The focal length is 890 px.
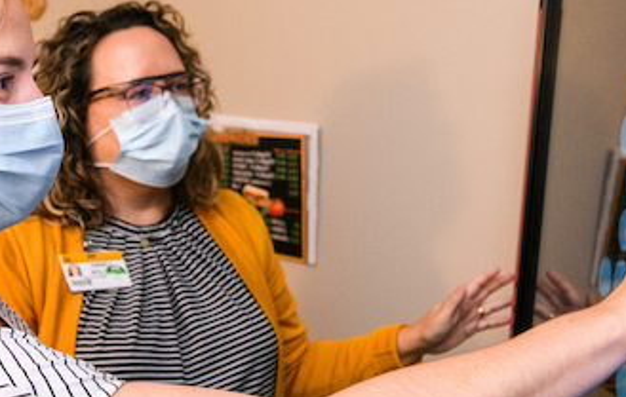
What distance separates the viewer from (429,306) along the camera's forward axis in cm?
181

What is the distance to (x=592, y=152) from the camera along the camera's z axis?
117 cm

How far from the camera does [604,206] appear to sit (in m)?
1.12

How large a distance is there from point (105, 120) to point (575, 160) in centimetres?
80

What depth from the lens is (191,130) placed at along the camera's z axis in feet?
5.24

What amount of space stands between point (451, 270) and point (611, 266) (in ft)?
2.30

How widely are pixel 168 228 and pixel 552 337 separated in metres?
0.94

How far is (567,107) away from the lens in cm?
128

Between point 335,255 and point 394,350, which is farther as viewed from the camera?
point 335,255

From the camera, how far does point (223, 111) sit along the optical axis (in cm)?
219

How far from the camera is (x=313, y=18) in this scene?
1.98 meters

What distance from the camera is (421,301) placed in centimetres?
183

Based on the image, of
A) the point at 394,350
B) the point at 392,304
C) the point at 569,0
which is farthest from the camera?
the point at 392,304

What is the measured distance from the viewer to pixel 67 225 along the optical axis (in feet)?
5.04

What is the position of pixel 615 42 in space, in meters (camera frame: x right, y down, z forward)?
(0.38, -0.19, 1.11)

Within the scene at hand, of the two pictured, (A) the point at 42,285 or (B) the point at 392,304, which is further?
(B) the point at 392,304

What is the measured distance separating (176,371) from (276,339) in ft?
0.74

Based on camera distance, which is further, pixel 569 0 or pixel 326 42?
pixel 326 42

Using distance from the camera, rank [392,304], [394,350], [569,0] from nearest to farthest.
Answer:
[569,0] < [394,350] < [392,304]

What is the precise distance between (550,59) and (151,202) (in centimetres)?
74

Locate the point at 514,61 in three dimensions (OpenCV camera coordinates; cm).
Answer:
(37, -25, 164)

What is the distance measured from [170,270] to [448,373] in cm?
83

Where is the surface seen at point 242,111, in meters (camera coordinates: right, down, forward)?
(-0.16, -0.20, 2.15)
